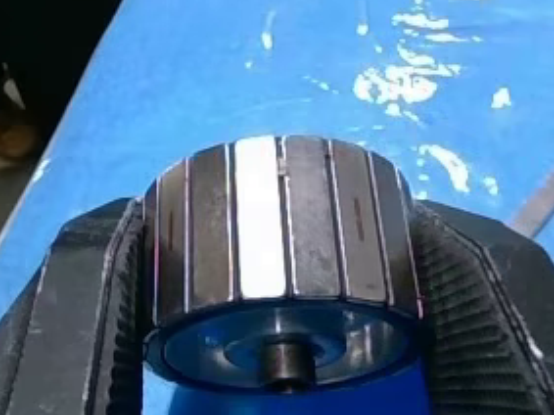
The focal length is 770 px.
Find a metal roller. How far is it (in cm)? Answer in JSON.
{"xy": [282, 292], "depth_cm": 8.2}
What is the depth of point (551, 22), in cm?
25.2
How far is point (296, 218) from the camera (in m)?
0.089
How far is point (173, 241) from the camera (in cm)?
9.3
